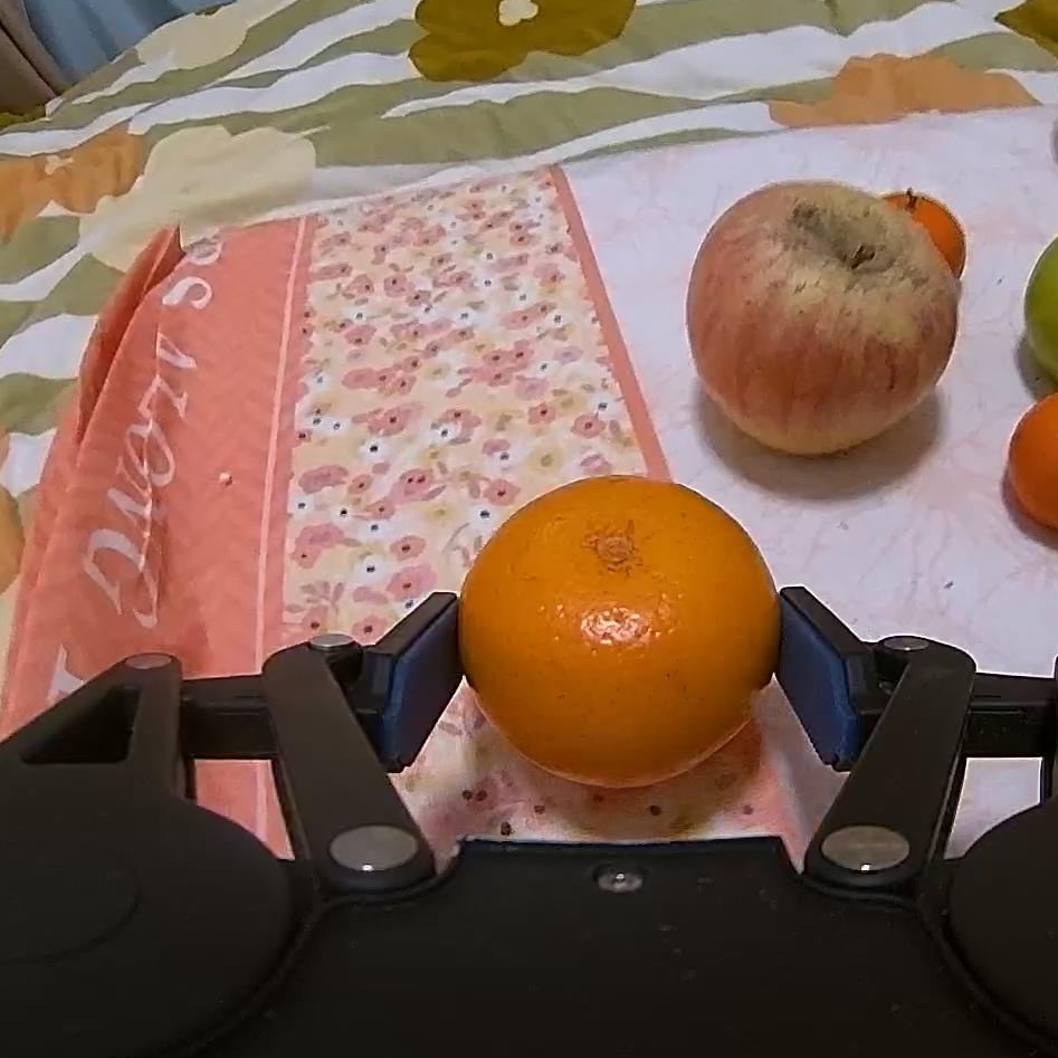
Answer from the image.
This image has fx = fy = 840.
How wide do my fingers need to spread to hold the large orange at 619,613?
roughly 53 mm
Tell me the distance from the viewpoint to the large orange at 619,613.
That's 125 mm.
